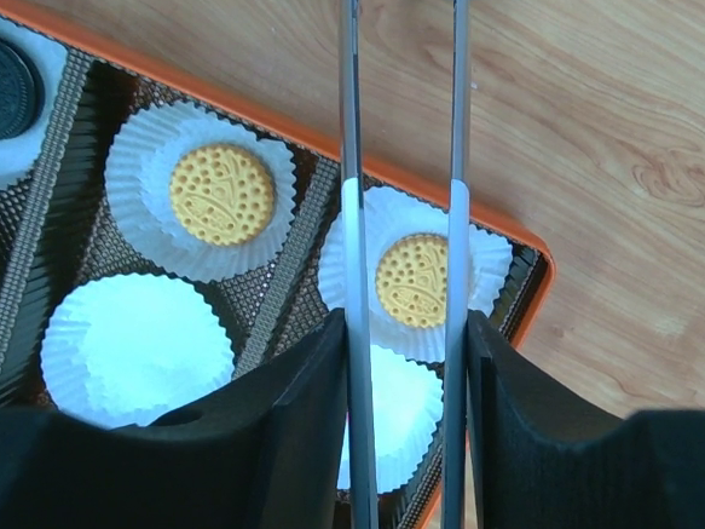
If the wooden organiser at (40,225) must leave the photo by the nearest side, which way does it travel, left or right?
Left.
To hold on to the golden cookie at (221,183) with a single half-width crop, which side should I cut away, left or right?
Right.
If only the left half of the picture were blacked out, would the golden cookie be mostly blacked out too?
Yes.
